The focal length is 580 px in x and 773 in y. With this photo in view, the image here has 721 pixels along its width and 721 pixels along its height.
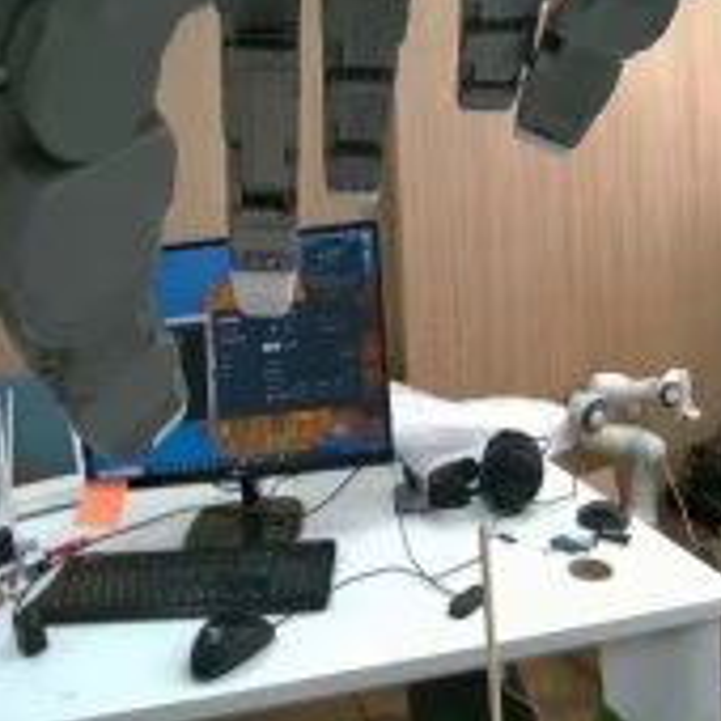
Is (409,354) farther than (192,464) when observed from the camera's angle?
Yes

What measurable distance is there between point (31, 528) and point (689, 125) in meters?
2.962

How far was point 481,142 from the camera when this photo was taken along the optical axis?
2562 mm

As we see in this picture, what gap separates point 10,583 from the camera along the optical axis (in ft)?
2.995

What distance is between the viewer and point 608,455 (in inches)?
101.82

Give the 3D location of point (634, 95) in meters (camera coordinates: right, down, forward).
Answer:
(1.277, -0.934, 2.692)

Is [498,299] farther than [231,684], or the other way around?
[498,299]

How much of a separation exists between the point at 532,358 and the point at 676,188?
948 mm

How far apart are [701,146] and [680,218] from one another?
0.282 m

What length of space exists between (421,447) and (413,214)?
5.073ft

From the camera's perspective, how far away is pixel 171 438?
1.018 m

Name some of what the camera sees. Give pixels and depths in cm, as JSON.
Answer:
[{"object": "monitor", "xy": [341, 341], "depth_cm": 102.1}]

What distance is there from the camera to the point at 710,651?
0.747 metres

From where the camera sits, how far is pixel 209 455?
1.019 metres

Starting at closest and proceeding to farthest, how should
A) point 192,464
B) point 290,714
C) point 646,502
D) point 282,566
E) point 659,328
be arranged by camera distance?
point 282,566 → point 192,464 → point 290,714 → point 646,502 → point 659,328

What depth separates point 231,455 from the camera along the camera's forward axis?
3.342 ft

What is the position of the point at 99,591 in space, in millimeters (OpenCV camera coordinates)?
(-384, 256, 855)

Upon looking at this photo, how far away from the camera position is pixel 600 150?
2681mm
